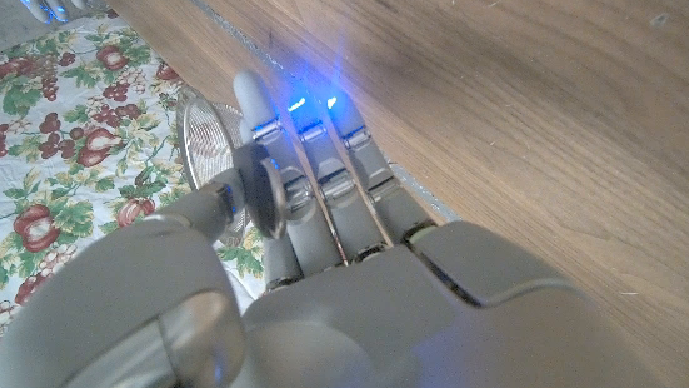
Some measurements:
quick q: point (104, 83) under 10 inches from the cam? no
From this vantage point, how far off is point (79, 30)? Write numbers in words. twenty-seven inches
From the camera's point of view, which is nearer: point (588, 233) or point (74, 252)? point (588, 233)
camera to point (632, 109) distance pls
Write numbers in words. six inches
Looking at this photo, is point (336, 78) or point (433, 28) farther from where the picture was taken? point (336, 78)
